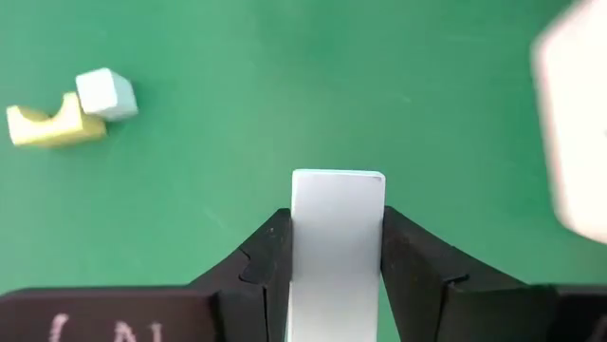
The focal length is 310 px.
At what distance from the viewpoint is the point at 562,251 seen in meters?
0.246

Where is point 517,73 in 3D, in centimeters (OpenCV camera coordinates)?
(17.8, -8.4, 25.6)

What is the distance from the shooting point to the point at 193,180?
264 millimetres

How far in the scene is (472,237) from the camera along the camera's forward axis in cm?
25.0

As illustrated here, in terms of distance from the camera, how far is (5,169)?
273 millimetres

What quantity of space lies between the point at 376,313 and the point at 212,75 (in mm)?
239

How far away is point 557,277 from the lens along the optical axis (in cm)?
24.5

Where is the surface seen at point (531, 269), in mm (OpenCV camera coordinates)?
(183, 77, 247)

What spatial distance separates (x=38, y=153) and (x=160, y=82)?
128 millimetres

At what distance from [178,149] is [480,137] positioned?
0.256m

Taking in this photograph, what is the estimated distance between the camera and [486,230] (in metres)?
0.250

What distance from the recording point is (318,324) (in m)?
0.095

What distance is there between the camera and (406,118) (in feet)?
0.847

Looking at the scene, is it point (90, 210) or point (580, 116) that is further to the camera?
point (90, 210)

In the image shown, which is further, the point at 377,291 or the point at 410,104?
the point at 410,104

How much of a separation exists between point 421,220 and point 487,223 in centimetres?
5.4

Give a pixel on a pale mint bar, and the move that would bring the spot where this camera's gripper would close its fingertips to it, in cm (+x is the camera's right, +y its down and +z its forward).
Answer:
(338, 237), offset (0.0, 0.0, -1.7)

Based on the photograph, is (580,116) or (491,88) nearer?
(580,116)
